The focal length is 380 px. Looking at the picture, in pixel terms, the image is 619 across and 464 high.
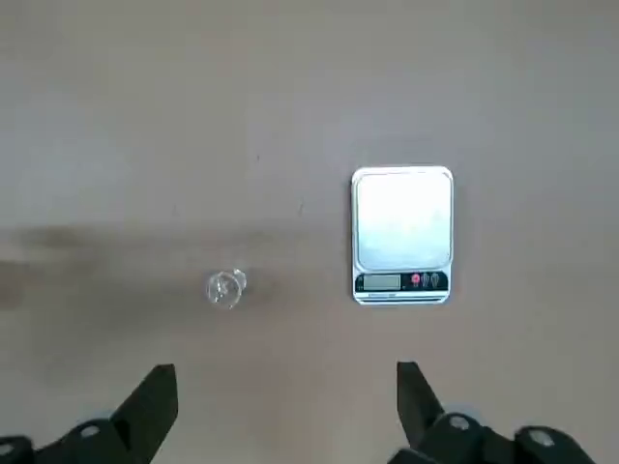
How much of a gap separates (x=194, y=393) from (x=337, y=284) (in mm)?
293

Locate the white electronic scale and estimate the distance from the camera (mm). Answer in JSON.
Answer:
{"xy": [402, 236], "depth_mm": 540}

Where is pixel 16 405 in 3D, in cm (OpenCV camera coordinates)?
(-48.0, 28.1, 60.9)

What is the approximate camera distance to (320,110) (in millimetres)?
549

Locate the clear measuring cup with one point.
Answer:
(225, 286)

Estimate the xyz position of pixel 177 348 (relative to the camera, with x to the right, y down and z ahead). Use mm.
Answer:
(-213, 184, 596)

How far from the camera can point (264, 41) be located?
0.54 meters

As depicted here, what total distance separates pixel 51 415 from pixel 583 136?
3.090 ft

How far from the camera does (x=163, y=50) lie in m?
0.54

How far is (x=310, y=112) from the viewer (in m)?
0.55

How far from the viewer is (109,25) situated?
1.760ft

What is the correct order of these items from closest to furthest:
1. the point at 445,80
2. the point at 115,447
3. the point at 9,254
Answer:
1. the point at 115,447
2. the point at 445,80
3. the point at 9,254

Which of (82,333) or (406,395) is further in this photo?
(82,333)

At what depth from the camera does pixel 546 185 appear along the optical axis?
1.835ft

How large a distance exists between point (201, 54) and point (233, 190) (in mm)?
202

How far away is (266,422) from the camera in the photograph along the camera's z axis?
609mm

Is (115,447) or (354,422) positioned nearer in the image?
(115,447)

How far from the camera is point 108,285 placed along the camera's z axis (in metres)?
0.58

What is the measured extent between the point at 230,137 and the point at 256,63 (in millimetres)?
113
